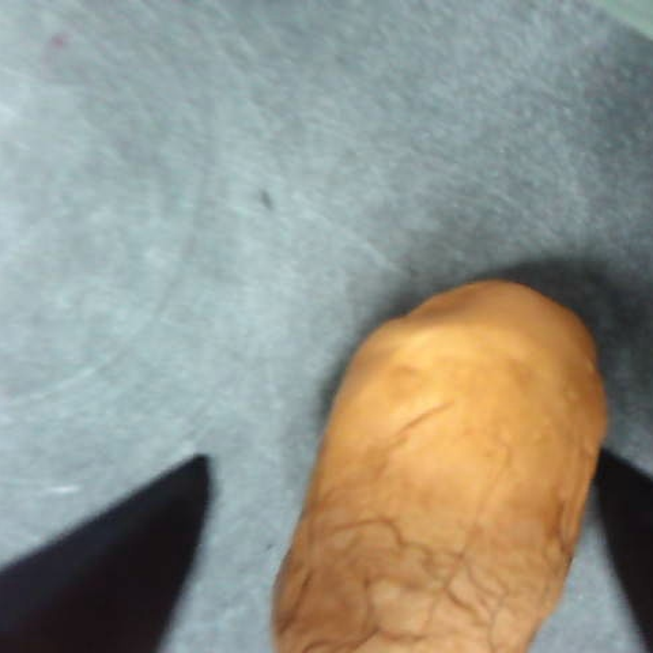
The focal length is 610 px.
Prompt: the depth at the potato at pixel 436,536, in centimetres? Digits only.
Response: 10

